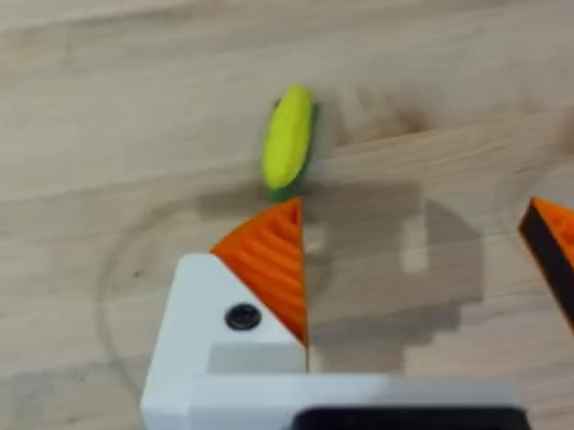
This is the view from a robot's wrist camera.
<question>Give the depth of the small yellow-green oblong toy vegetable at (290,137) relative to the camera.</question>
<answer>about 34.6 cm</answer>
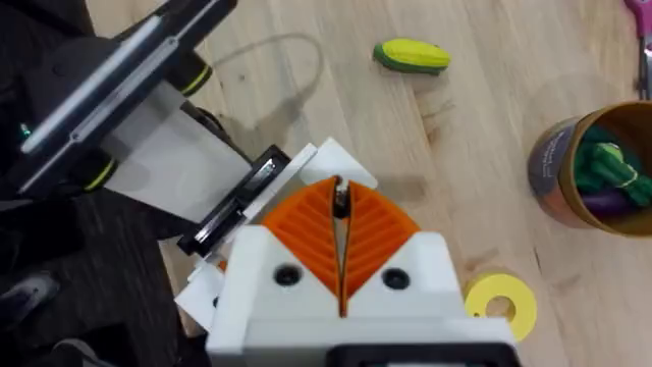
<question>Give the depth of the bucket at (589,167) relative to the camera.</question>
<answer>about 39.7 cm</answer>
